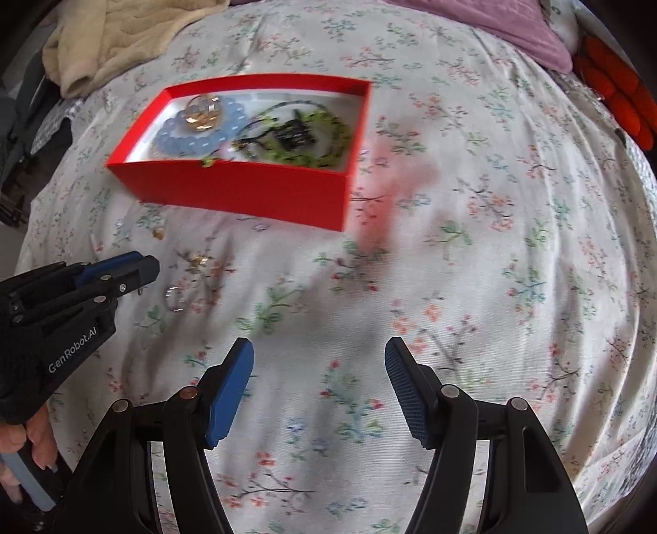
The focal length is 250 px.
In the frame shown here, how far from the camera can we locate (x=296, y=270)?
15.2 cm

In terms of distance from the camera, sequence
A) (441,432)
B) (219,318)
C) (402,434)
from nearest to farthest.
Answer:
1. (441,432)
2. (402,434)
3. (219,318)

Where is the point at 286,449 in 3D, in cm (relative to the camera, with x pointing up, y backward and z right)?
(-10.0, -12.1, -2.1)

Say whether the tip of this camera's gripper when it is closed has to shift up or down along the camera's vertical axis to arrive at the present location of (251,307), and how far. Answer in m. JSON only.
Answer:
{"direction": "up", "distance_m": 0.019}

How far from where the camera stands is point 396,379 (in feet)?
0.318

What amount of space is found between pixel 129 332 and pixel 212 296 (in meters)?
0.081

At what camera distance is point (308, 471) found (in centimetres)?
11.6

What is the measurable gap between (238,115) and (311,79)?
2.23 inches

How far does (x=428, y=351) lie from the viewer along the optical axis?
5.16 inches

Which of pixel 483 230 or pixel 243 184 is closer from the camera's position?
pixel 243 184

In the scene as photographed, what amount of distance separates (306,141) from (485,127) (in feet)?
0.596

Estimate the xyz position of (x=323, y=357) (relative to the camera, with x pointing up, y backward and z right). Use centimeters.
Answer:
(-4.5, -13.7, 0.1)

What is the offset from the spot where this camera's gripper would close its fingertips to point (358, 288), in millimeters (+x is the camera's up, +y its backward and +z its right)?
(30, -14, 20)

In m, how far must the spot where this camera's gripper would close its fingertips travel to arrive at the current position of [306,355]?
0.015

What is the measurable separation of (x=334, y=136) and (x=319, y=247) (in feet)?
0.227

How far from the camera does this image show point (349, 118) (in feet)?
0.444

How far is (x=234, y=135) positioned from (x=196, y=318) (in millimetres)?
122

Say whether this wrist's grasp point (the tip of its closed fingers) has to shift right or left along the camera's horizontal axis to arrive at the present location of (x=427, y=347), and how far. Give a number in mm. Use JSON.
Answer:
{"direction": "right", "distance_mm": 59}

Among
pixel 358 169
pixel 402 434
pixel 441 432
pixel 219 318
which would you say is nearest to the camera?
pixel 441 432

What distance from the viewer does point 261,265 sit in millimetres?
153

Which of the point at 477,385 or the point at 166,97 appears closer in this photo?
the point at 477,385

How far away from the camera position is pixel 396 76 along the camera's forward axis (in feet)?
0.636

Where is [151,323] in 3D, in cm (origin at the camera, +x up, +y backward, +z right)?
(-3.2, -14.9, -12.2)

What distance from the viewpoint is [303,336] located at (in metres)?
0.141

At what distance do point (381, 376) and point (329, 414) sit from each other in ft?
0.121

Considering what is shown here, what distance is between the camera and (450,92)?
0.184 m
